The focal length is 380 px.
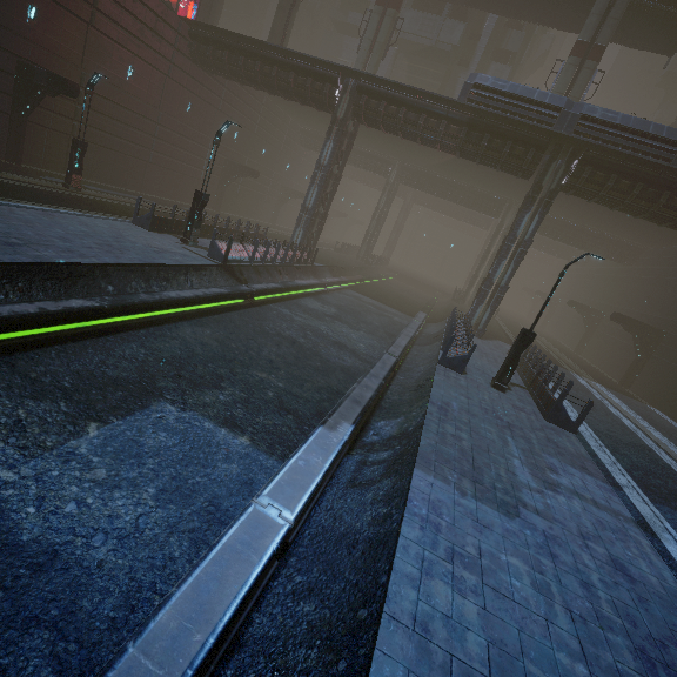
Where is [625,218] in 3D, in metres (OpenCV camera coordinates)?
(23.01, -9.68, 30.19)

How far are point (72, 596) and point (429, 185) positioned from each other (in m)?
44.9

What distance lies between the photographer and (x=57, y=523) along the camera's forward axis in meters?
4.74

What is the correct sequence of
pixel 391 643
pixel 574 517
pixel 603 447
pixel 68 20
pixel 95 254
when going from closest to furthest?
pixel 391 643 < pixel 574 517 < pixel 95 254 < pixel 603 447 < pixel 68 20

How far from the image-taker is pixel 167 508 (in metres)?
5.55

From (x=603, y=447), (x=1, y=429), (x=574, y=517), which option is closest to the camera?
(x=1, y=429)

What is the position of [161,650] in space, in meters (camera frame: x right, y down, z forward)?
(-1.56, 2.75, 3.35)

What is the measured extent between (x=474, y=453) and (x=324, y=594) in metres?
4.95

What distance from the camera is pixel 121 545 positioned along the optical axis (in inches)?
189

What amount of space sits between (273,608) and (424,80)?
5320 centimetres

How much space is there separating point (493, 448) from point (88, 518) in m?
8.22

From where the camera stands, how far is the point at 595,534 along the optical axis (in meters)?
7.31

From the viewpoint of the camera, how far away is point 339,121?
24611mm

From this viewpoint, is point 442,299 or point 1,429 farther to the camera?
point 442,299

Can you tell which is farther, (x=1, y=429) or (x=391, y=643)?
(x=1, y=429)

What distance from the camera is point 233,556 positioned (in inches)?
174

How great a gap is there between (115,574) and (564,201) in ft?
126

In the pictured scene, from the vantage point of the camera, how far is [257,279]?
1916cm

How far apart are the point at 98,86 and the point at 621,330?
44.4 meters

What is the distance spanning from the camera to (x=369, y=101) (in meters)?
23.5

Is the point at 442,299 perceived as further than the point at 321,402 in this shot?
Yes

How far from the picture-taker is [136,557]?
4.74 m

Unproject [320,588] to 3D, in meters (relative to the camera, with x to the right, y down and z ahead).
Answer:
(-0.24, 3.28, 4.99)
